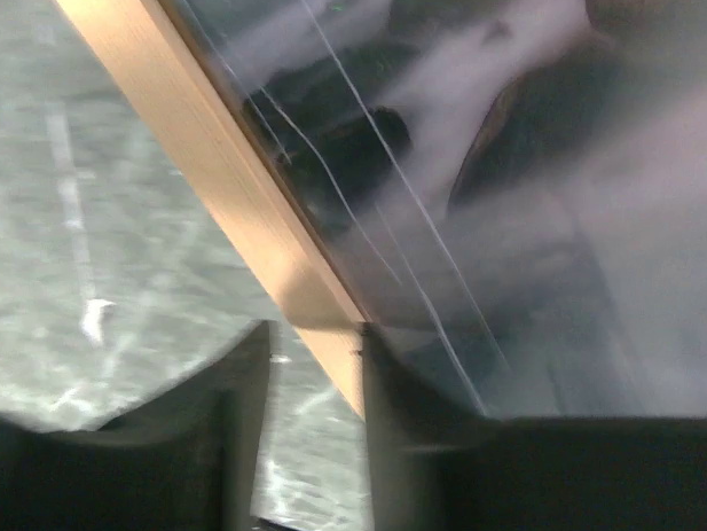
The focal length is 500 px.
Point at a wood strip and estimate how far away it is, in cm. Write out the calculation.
Pixel: (217, 165)
Edges: (205, 204), (264, 162)
Size in pixels = √((264 − 205)² + (204 − 162)²) = 72 px
Real size ≈ 1.9 cm
Distance = focal length × real size ÷ size in pixels = 500 × 1.9 ÷ 72 = 13.2 cm
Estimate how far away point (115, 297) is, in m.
0.204
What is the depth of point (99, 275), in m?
0.199
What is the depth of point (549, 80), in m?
0.113
